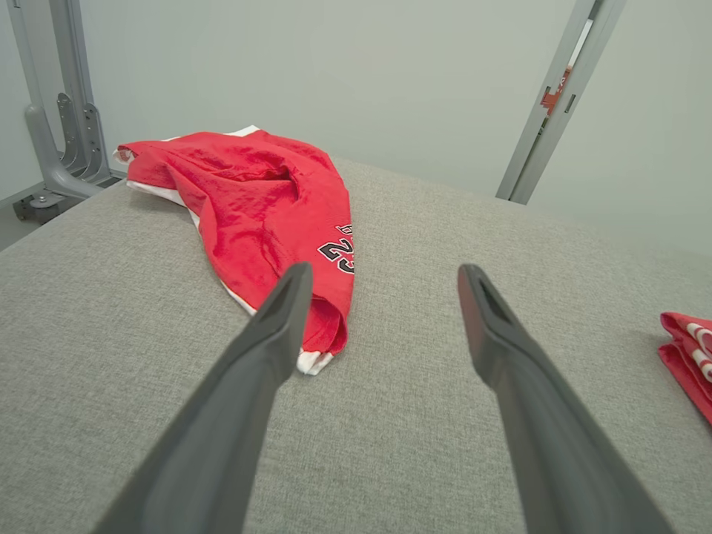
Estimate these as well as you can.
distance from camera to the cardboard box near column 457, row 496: not found
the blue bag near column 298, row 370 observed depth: not in this picture
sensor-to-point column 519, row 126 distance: 71.7cm
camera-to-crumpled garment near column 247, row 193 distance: 31.4cm
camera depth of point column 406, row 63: 69.0cm
